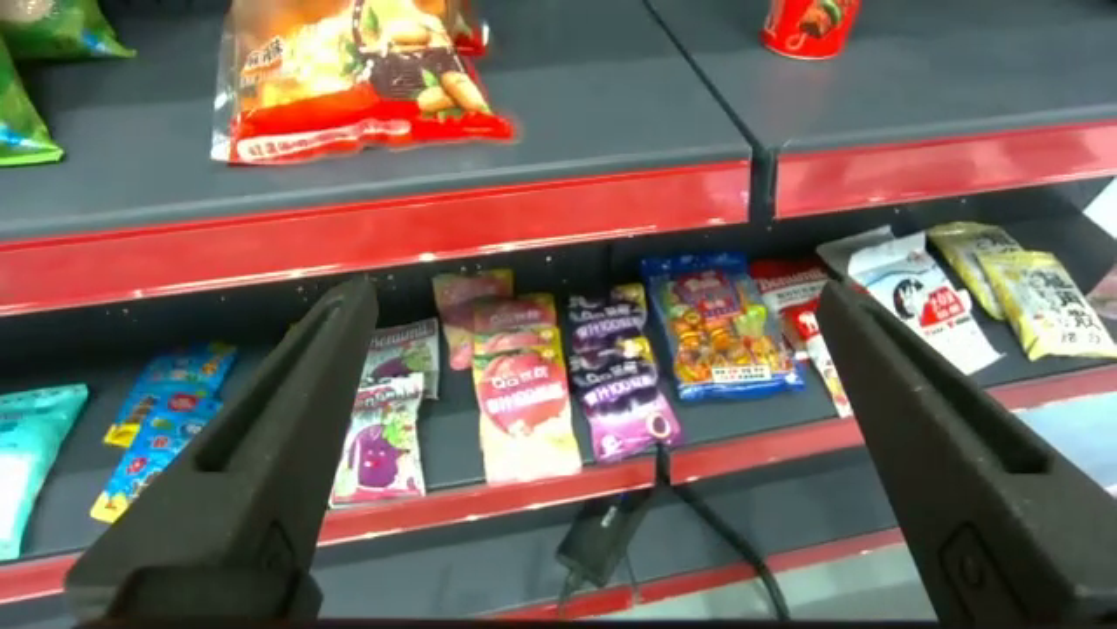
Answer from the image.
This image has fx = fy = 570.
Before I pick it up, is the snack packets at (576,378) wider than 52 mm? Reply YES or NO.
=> YES
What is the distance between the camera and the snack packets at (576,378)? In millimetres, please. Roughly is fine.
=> Close to 737 mm.
